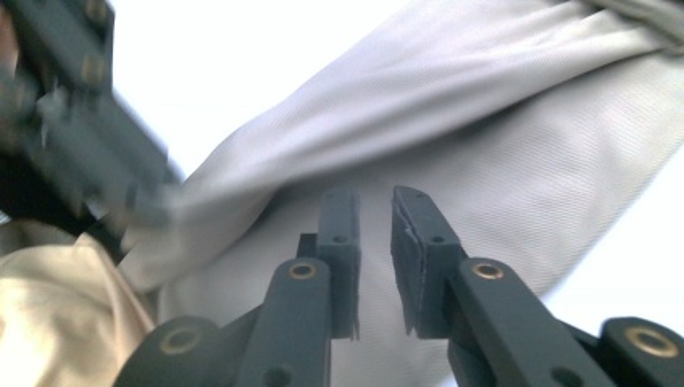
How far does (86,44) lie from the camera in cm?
10.2

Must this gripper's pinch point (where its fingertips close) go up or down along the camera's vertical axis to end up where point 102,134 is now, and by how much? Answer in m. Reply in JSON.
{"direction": "up", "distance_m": 0.024}

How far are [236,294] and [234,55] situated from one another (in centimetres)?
16.3

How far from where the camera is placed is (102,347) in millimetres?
208

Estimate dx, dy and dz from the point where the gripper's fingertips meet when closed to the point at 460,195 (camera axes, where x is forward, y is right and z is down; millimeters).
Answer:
(36, 42, -5)

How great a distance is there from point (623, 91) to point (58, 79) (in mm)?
225

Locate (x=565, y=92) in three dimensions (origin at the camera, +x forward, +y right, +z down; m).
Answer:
(0.167, 0.107, -0.048)

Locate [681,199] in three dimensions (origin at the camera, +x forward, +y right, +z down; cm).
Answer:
(14.0, 13.7, 0.2)

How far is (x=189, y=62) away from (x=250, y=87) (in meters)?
0.057

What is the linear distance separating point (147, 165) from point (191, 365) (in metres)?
0.078

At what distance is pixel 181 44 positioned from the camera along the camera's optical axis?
0.252m

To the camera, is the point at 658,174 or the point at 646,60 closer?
the point at 658,174

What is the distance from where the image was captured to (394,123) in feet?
0.478

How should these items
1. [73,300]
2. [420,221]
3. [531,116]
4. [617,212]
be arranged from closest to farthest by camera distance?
[420,221] < [617,212] < [531,116] < [73,300]

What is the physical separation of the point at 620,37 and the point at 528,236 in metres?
0.129

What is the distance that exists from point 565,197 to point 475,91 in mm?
57

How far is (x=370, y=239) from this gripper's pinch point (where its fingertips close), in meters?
0.032

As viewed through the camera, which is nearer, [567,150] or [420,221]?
[420,221]

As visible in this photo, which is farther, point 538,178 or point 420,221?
point 538,178

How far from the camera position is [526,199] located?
0.435 ft

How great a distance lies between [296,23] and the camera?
0.245 metres

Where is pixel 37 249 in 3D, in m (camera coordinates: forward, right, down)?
(0.280, -0.244, 0.045)

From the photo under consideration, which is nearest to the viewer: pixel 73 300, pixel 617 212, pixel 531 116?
pixel 617 212

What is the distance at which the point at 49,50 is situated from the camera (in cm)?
9.7

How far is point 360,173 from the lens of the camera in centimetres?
16.3

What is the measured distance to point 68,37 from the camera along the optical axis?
99mm

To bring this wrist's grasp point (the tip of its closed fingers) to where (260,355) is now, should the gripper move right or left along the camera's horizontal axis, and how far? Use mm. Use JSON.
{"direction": "left", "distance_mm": 20}
